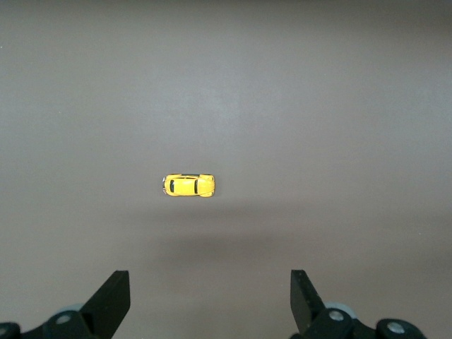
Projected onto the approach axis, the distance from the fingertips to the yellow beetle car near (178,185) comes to 16.0 in.
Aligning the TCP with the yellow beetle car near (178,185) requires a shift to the left.
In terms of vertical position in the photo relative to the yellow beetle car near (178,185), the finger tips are further down.
